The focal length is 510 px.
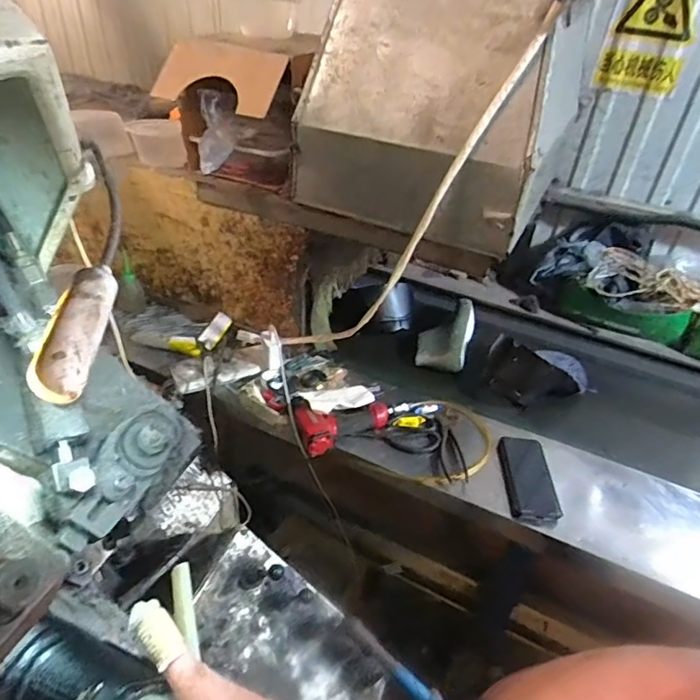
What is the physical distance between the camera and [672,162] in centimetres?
121.2

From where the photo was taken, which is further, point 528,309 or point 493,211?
point 528,309

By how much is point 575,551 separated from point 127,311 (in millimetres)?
1151

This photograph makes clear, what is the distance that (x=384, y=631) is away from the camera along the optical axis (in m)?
1.496

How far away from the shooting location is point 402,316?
4.234 feet

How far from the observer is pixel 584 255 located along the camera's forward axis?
1.319 metres

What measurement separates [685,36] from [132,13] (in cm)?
162.8

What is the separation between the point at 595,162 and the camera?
51.28 inches

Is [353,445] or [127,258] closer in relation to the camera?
[353,445]

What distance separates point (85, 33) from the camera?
6.087 ft

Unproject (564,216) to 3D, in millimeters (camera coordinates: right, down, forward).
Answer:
(570, -354, 1343)

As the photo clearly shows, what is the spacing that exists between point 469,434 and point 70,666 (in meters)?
0.794

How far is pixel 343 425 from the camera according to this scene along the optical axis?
38.57 inches

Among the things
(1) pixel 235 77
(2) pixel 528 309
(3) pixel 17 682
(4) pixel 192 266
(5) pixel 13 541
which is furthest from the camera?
(2) pixel 528 309

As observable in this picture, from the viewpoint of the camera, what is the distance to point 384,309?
131.6cm

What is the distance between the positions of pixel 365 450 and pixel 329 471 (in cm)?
61.7

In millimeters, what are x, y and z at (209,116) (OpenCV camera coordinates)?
(-267, -446, 967)

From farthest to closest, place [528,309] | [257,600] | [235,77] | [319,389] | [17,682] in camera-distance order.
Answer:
[528,309] → [319,389] → [235,77] → [257,600] → [17,682]

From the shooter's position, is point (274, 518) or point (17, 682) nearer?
point (17, 682)

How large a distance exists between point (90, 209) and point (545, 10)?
1051 mm

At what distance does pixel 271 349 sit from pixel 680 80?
113.1cm

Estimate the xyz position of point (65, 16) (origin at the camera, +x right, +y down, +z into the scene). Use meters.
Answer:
(-1.049, -1.227, 1.867)

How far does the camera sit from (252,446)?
1469 mm
